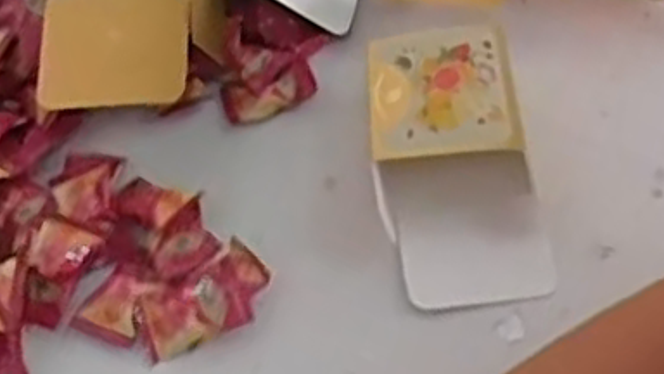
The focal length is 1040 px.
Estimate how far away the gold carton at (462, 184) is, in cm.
49.6
